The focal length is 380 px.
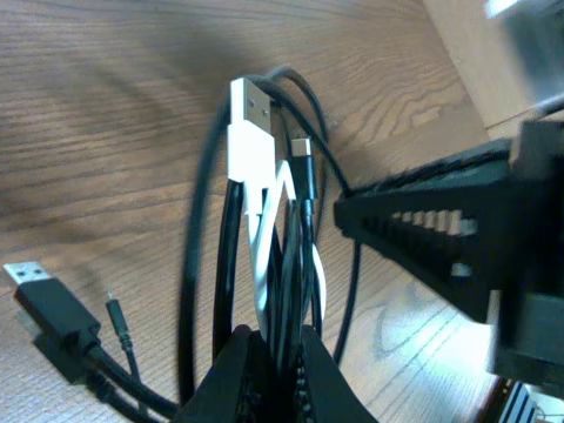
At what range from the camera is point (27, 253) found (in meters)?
0.244

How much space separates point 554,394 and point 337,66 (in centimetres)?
48.1

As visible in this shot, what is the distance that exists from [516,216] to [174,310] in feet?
0.793

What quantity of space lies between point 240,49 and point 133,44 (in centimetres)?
12.3

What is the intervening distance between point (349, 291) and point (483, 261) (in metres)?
0.278

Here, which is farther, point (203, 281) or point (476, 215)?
point (203, 281)

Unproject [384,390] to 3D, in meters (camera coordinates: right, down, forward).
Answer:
(0.109, 0.190, 0.406)

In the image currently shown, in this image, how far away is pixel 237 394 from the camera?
6.3cm

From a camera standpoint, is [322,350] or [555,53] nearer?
[322,350]

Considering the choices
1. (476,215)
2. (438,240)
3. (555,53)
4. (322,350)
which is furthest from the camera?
(438,240)

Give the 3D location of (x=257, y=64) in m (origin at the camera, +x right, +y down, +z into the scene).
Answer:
(-0.028, -0.166, 0.430)

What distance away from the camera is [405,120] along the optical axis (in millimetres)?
600

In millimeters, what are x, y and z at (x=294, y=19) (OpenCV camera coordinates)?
(16, -251, 498)

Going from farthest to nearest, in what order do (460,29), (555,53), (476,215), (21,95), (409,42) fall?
(460,29) > (409,42) > (21,95) > (476,215) > (555,53)

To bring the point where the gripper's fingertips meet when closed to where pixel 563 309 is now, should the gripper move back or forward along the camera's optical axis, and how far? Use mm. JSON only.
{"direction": "forward", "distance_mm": 18}

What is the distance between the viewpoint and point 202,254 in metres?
0.322

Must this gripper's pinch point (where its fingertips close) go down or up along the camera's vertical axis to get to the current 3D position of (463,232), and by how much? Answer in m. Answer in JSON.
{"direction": "up", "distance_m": 0.026}

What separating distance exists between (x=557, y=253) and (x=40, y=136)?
308 millimetres

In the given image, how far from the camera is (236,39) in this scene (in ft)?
1.386

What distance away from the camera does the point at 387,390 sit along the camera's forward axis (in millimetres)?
408

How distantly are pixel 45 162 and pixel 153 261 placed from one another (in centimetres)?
10.4

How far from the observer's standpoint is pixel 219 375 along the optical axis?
0.068 metres

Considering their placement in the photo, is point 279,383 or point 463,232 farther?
point 463,232

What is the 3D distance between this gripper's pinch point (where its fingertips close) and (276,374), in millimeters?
15

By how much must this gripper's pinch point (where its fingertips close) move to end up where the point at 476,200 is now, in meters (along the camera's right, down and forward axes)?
(0.073, -0.038, 0.044)

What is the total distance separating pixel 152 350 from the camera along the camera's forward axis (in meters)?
0.275

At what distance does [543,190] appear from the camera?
0.134 meters
